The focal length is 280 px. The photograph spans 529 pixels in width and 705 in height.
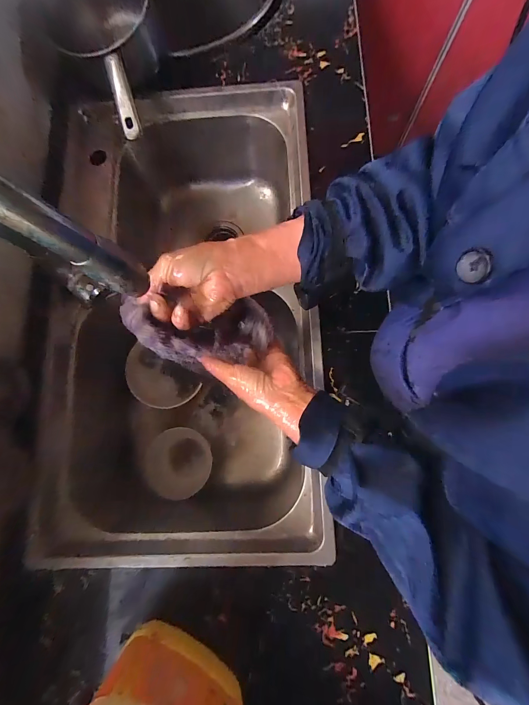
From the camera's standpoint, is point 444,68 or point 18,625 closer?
point 18,625

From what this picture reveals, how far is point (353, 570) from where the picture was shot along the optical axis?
1.233 feet

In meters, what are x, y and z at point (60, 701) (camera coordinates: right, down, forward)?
(-0.263, 0.452, 0.361)

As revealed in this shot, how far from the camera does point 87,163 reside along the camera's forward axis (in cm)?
53.3

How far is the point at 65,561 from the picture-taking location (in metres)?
0.378

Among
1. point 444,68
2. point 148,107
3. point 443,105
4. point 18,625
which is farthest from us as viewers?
point 443,105

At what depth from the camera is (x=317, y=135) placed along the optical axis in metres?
0.507

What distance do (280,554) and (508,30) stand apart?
159.7cm

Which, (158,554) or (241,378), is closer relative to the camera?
(241,378)

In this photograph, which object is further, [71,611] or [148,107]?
[148,107]

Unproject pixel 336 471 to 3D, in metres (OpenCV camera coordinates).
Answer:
(0.068, 0.113, 0.266)

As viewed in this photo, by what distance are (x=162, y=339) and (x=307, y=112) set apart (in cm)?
51.6

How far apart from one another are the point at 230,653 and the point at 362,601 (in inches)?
7.22

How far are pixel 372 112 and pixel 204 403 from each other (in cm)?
133.2

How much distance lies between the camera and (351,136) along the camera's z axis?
494mm

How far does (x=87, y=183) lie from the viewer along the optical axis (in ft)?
1.743

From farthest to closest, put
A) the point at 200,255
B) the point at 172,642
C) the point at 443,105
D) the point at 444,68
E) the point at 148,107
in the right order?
the point at 443,105
the point at 444,68
the point at 148,107
the point at 172,642
the point at 200,255

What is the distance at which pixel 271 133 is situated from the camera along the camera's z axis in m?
0.548

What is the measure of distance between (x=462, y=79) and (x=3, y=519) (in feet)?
5.884

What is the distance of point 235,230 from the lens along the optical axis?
2.282ft

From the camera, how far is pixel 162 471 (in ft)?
1.757

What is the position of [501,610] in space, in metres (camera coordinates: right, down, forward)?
(0.148, 0.162, 0.175)

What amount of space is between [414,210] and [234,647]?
55.2 centimetres
